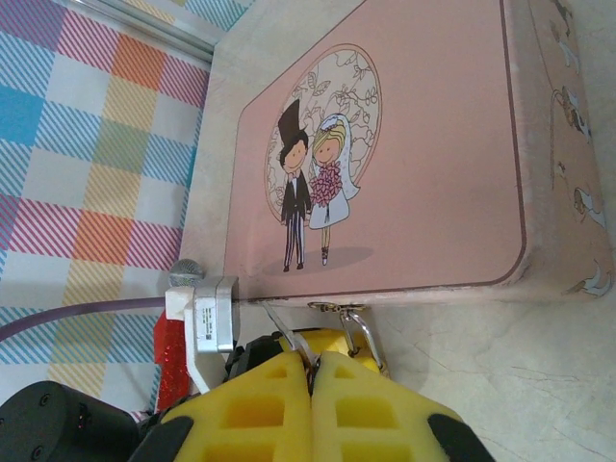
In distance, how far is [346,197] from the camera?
0.20 metres

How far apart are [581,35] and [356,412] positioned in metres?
0.24

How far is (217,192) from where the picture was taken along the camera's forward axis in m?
0.59

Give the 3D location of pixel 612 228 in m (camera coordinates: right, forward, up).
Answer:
(0.147, 0.178, 0.002)

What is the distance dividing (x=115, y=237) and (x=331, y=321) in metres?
0.52

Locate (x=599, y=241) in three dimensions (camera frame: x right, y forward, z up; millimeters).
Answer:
(131, 166, -4)

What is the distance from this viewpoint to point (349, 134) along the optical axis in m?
0.21

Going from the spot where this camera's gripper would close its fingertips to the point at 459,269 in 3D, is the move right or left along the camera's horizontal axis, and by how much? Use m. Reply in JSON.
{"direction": "right", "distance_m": 0.056}

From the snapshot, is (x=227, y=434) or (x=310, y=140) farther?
(x=310, y=140)

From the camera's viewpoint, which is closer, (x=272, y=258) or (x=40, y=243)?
(x=272, y=258)

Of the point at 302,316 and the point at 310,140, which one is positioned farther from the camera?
the point at 302,316

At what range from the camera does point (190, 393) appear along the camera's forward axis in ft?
1.73

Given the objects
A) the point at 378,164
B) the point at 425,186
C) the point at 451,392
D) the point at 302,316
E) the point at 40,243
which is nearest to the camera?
the point at 425,186

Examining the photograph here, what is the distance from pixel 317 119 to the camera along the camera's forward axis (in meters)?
0.24

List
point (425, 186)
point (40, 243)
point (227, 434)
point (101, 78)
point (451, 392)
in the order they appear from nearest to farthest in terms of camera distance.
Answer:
1. point (227, 434)
2. point (425, 186)
3. point (451, 392)
4. point (40, 243)
5. point (101, 78)

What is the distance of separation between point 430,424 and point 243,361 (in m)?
0.22

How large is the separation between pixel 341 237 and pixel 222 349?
10.1 centimetres

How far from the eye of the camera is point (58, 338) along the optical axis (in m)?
0.63

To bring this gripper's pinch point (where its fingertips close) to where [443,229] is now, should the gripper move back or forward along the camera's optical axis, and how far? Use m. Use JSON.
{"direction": "forward", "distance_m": 0.057}

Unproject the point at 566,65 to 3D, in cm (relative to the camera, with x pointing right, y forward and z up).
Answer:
(12.6, 17.9, 8.0)

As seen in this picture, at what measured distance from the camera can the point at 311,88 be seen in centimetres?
25.2

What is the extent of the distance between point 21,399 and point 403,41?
0.28 m

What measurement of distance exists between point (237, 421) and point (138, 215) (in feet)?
2.34

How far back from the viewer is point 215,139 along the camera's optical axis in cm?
64.4

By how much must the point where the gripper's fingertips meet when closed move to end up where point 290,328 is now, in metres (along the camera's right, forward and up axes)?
(-0.014, 0.275, -0.059)

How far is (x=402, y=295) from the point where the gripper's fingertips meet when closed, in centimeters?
8.1

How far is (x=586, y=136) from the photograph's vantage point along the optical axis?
0.603 feet
